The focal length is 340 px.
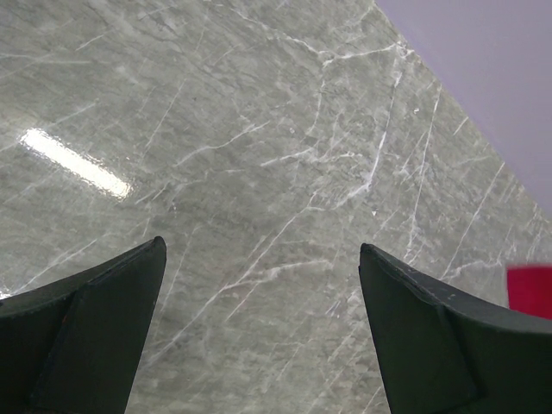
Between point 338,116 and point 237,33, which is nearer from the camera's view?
point 237,33

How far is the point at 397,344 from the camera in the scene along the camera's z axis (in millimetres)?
103

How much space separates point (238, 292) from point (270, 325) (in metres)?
0.061

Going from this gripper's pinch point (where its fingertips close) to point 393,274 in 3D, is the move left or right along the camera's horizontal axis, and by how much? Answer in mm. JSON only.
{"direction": "right", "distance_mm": 43}

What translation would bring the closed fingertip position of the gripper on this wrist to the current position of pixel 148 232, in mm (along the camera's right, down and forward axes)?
(-122, 6, 192)

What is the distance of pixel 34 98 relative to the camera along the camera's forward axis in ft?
0.973

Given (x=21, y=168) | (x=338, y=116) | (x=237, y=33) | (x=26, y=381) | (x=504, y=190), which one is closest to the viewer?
(x=26, y=381)

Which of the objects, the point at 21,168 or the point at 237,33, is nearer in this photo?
the point at 21,168

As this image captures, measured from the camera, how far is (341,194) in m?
0.471

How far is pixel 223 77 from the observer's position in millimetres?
388

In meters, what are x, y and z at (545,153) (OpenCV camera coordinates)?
(0.522, -0.107, 0.644)

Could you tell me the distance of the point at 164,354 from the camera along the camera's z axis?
345 mm

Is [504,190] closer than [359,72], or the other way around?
[359,72]

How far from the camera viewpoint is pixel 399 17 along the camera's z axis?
0.529 m

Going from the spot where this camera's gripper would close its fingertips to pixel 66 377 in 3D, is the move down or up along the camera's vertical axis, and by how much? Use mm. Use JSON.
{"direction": "down", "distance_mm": 23}

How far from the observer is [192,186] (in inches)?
14.42

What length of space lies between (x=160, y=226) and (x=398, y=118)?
1.318 feet

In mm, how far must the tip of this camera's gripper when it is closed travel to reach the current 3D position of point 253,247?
253

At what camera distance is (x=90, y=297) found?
0.090 metres

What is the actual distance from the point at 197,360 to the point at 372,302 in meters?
0.290

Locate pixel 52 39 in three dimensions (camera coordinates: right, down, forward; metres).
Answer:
(-0.203, -0.155, 0.305)

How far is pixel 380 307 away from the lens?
0.119 meters

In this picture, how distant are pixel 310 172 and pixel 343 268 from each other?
0.460ft

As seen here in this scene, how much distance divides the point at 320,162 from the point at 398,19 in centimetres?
28.6

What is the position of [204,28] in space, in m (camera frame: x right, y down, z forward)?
(-0.079, -0.204, 0.379)

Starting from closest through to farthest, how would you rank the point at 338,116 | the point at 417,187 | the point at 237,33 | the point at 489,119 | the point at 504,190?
the point at 237,33, the point at 338,116, the point at 417,187, the point at 489,119, the point at 504,190
